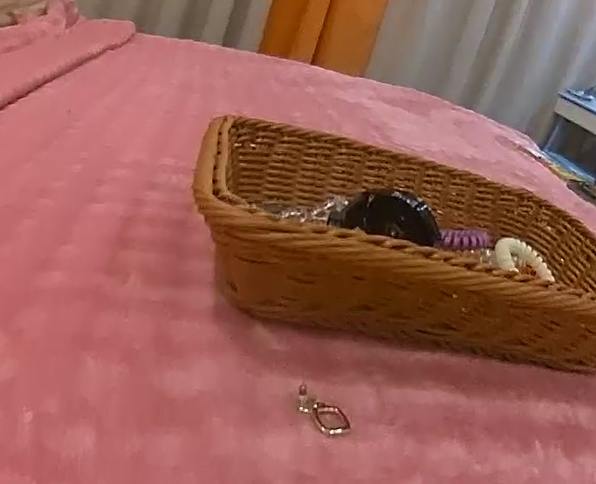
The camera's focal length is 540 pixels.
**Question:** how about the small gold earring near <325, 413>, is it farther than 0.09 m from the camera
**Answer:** Yes.

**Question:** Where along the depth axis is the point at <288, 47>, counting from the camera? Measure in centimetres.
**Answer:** 198 cm.

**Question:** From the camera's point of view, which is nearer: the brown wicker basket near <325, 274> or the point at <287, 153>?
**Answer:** The brown wicker basket near <325, 274>.

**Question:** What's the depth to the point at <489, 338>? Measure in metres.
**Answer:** 0.27 m.

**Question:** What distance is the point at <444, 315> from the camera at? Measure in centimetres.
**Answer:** 26 cm.

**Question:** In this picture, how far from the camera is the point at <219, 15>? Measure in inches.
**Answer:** 74 in.

